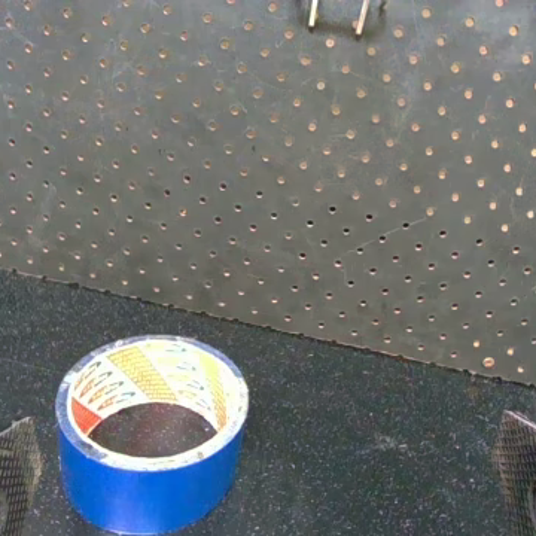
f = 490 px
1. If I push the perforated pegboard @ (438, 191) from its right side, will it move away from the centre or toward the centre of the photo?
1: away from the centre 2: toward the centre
2: toward the centre
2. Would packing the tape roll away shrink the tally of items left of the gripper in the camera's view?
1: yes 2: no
1: yes
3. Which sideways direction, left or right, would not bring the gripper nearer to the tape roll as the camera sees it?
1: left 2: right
2: right
